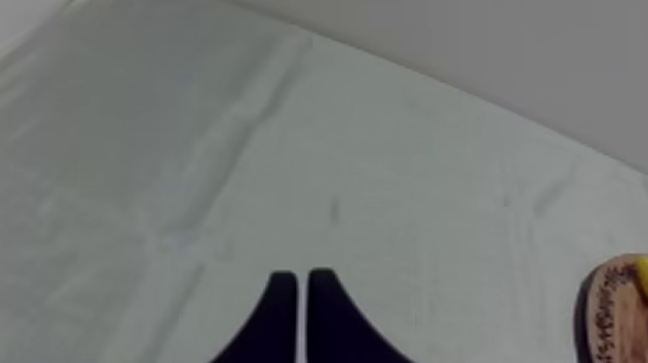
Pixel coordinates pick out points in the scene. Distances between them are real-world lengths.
need distance pixel <201, 208> to pixel <574, 109>
=> 517mm.
Camera-to-pixel <507, 358> range?
=> 366mm.
Am I right that pixel <76, 191> is closer to the camera than pixel <574, 109>, or not?
=> Yep.
